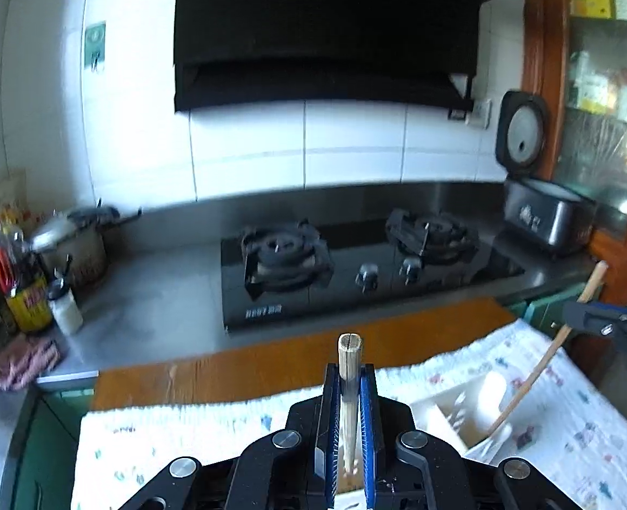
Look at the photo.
distance camera the spot at pixel (102, 236)
855mm.
How far into the scene is the spot at pixel (171, 198), counting from the camera?
919mm.
What's the distance to the spot at pixel (321, 186) from the camera position?
1016mm.
Less than 300mm from the camera: is that where the spot at pixel (489, 328) is?
No.
Quick one: depth of the spot at pixel (455, 125)?
1031mm.
From the camera, how far is the spot at pixel (353, 187)?
1025mm.
From where this photo was taken, how far away is the spot at pixel (489, 110)?
1029mm.
